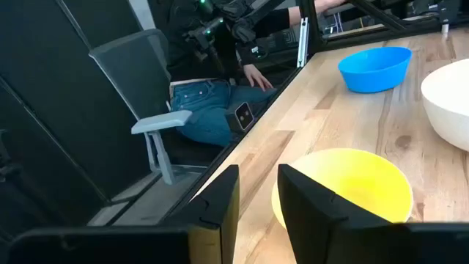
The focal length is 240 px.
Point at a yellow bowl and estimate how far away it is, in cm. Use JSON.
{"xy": [357, 173], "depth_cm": 25.2}
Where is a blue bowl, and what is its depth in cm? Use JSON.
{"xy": [370, 61], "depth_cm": 48.2}
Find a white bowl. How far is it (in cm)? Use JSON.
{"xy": [445, 84], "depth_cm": 30.5}
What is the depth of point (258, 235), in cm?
26.6
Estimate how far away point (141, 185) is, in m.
1.662
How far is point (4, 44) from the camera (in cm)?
120.9
